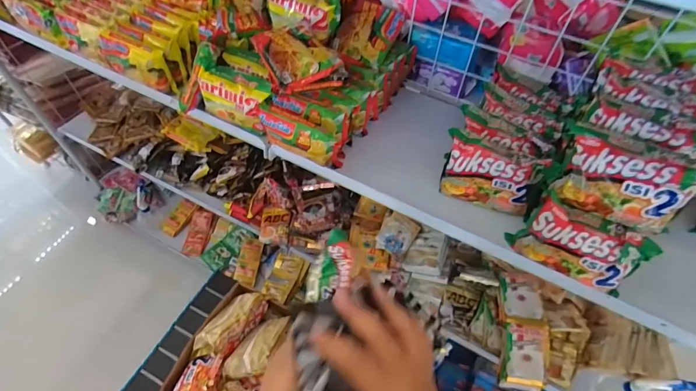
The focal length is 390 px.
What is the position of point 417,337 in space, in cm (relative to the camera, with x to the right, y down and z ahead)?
(5.5, 11.4, 30.9)

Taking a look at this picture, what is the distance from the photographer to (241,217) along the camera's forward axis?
103.3 centimetres

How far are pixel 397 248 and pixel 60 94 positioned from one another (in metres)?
1.18

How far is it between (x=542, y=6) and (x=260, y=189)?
2.454ft

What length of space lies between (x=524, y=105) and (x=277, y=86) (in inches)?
16.26

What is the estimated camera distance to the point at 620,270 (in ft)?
1.65

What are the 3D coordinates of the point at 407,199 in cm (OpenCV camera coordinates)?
(16.0, 1.2, 103.4)

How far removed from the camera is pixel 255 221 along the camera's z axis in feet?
3.34

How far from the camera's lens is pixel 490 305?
874mm

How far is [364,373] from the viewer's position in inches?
10.61

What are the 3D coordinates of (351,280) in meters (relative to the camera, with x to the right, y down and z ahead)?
(0.003, 0.077, 0.350)

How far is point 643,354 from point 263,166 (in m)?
0.99

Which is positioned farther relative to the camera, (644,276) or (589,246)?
(644,276)

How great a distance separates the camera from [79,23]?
0.73 metres

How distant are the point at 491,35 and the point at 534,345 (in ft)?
2.06

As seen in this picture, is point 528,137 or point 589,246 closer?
point 589,246

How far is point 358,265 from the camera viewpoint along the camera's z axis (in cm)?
36.1

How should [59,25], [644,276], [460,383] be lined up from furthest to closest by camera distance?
[460,383], [644,276], [59,25]

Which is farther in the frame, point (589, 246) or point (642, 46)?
point (642, 46)

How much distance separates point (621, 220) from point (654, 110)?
0.16 m

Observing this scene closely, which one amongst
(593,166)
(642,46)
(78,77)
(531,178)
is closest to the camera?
(593,166)

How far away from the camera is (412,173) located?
1.01m

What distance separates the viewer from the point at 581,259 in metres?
0.52
